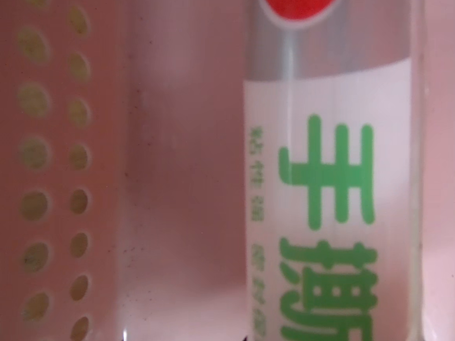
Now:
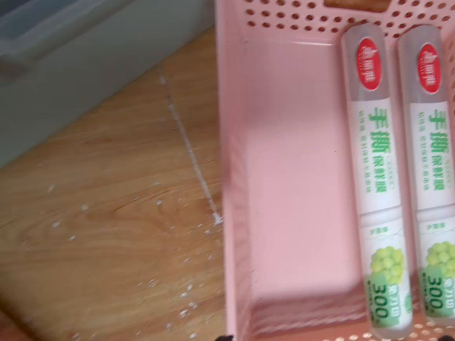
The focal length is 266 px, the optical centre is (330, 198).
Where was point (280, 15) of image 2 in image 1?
out of view
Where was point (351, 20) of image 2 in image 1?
out of view
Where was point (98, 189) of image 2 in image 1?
out of view
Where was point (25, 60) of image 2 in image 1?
out of view
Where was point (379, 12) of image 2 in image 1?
out of view
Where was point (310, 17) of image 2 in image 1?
out of view
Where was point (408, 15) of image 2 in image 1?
out of view
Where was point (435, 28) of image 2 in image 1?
out of view
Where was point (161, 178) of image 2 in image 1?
out of view
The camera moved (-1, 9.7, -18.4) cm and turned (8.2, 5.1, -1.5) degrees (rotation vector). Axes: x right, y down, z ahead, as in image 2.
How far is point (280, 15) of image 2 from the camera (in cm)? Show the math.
Match in image 1: out of view, so can't triangulate
Depth by eye ≈ 26.7 cm
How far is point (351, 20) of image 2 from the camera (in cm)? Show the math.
Match in image 1: out of view, so can't triangulate
Depth by eye ≈ 28.0 cm
